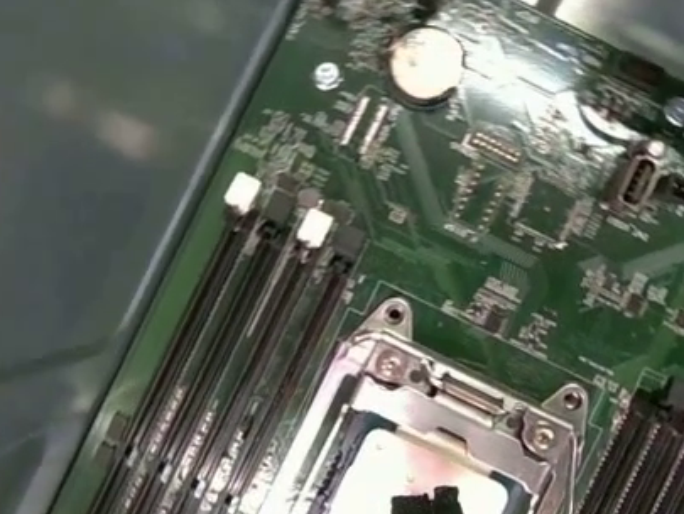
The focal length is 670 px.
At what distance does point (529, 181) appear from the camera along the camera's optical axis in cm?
18.7

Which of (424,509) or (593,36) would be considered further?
(593,36)

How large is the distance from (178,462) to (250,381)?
3.0cm

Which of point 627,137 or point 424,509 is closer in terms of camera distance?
point 424,509

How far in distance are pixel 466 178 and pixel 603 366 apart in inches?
2.60

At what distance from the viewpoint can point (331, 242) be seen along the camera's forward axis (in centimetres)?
17.6

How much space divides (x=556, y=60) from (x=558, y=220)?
0.150 feet

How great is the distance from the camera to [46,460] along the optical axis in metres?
0.183

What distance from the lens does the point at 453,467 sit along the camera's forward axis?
0.589 ft

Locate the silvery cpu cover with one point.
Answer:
(436, 389)

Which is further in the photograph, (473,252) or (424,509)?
(473,252)

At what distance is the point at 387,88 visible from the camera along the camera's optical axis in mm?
189

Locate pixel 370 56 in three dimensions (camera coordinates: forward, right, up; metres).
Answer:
(0.189, 0.008, 0.057)

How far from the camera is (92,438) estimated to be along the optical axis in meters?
0.191

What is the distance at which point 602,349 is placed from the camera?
186 millimetres

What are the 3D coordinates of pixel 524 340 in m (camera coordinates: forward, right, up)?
(0.187, 0.052, -0.024)

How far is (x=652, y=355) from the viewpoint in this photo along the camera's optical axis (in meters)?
0.185
